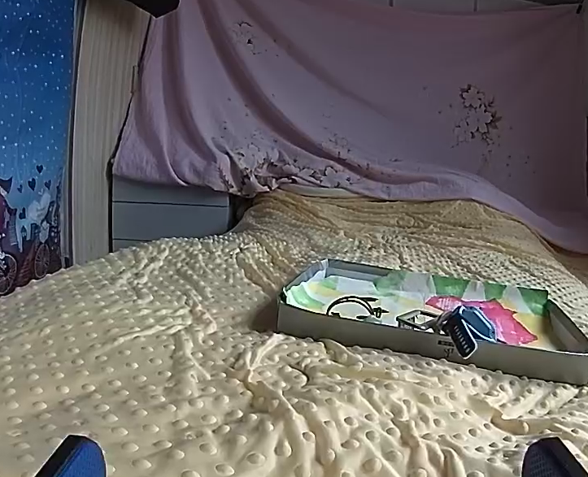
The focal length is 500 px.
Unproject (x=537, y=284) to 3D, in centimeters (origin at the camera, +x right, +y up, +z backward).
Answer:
(44.4, -7.4, -83.5)

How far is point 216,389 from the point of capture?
376mm

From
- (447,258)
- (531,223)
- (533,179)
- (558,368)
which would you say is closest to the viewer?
(558,368)

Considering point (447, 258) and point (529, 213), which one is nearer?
point (447, 258)

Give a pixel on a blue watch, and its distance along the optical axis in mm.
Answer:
[465,329], 448 mm

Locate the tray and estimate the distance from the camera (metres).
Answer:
(518,362), 0.458 metres

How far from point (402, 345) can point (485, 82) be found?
1.62 meters

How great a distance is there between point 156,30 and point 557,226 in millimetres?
1578

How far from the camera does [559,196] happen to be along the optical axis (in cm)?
172.7

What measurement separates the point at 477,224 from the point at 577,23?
1.13 meters

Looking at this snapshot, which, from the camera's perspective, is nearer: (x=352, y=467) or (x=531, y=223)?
(x=352, y=467)

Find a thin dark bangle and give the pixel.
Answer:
[354,310]

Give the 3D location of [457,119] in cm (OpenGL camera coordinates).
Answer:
(61.0, 46.0, -179.5)

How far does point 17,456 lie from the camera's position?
23.9cm

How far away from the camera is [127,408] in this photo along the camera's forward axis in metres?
0.33

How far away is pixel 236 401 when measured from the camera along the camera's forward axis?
1.177 feet

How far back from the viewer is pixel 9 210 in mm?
1014

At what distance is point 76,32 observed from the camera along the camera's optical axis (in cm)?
131.6

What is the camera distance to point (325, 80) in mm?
1836

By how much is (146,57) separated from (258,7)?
1.588 feet
